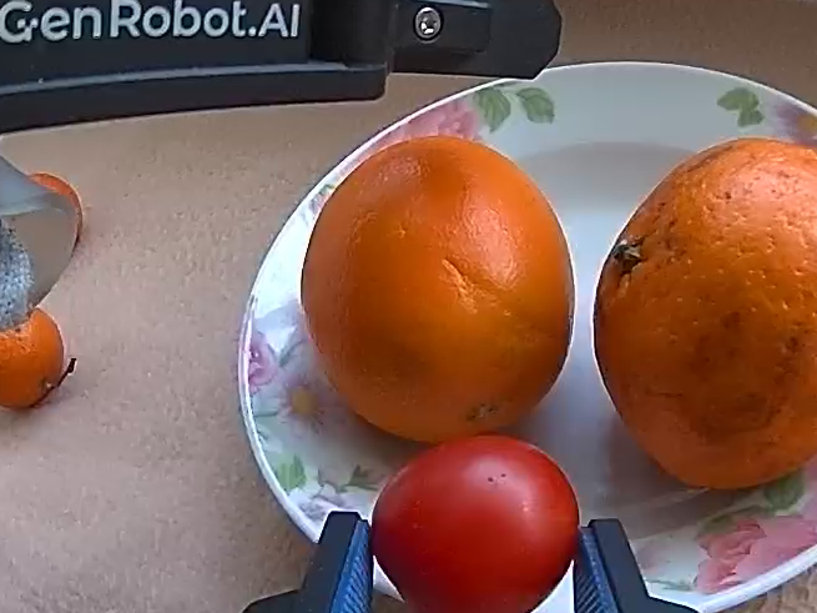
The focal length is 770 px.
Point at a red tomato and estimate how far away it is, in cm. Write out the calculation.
Location: (474, 527)
Edges: (397, 587), (562, 472)
Apparent size = sqrt((562 - 397)**2 + (587 - 472)**2) = 201 px
True size ~ 3.1 cm
Distance = focal length * true size / apparent size = 770 * 3.1 / 201 = 11.9 cm
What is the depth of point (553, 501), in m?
0.116
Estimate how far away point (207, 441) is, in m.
0.220
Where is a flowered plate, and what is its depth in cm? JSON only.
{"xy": [593, 132], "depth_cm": 23.8}
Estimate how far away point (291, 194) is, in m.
0.284
